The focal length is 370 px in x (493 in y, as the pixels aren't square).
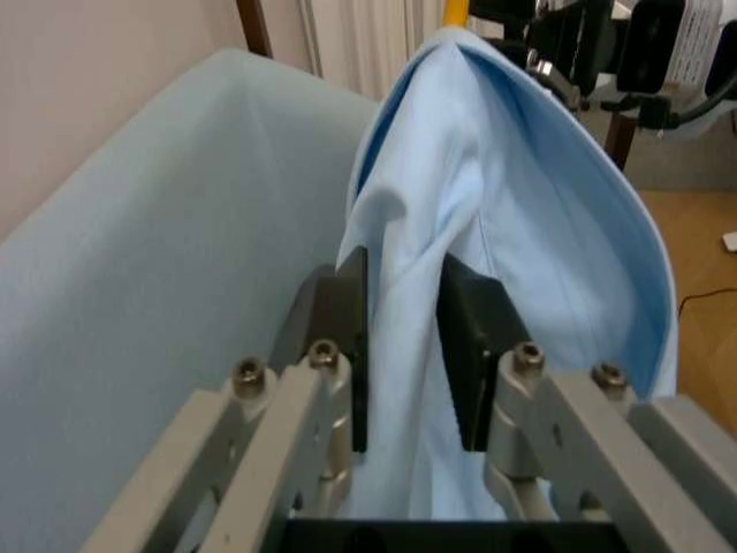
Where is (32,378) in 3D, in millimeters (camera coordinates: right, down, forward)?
(-334, 74, 372)

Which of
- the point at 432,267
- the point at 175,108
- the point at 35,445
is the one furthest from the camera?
the point at 175,108

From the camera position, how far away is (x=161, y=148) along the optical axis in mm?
536

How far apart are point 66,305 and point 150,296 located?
4.03 inches

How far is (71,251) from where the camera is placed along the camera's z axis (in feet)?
1.376

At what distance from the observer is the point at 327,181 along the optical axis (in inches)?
29.26

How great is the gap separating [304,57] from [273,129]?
18.28 inches

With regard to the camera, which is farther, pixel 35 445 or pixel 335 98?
pixel 335 98

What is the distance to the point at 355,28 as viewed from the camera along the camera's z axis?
1.104m

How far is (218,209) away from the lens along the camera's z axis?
616mm

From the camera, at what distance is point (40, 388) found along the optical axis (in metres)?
0.378

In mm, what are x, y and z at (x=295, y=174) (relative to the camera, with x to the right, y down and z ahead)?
(-138, -156, 737)

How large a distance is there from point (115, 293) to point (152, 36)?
0.356 m

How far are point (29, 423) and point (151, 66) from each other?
1.461 feet

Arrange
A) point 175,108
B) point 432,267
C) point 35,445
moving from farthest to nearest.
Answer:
1. point 175,108
2. point 35,445
3. point 432,267

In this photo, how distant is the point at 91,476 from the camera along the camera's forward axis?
425 millimetres

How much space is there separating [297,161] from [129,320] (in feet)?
1.215

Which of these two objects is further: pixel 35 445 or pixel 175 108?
pixel 175 108

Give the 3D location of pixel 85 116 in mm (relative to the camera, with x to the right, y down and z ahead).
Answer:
(-388, -170, 513)

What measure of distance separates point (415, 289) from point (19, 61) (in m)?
0.564

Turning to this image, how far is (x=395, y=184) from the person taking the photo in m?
0.129

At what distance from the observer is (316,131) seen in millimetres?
693

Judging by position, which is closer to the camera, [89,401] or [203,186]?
[89,401]
